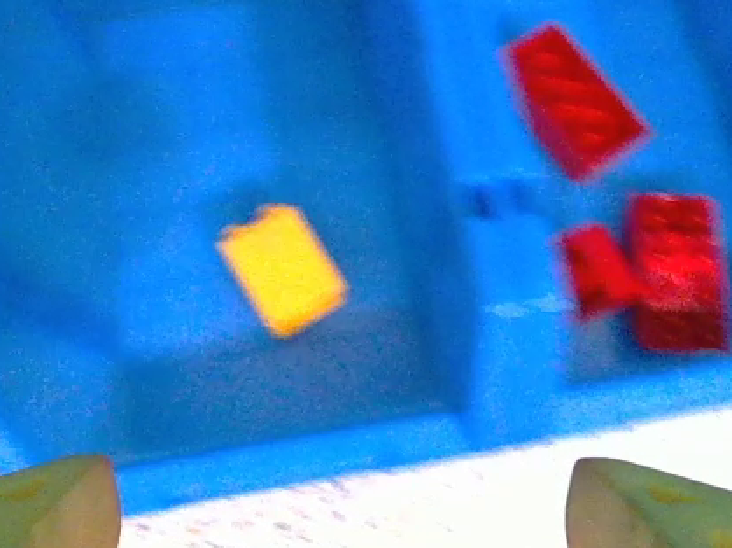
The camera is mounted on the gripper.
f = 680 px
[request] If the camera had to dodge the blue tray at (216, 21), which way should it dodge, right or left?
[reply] Right.
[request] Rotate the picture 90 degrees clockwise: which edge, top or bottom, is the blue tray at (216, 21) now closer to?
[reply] Top.
